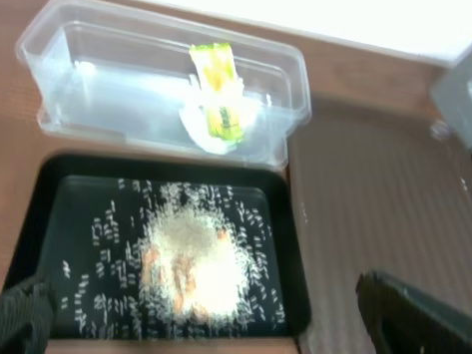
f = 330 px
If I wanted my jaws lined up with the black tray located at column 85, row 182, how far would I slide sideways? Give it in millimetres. 137 millimetres to the left
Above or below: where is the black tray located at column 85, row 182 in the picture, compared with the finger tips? above
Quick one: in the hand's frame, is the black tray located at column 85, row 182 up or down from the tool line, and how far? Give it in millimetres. 100 millimetres down
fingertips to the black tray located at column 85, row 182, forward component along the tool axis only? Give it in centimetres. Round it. 26 centimetres
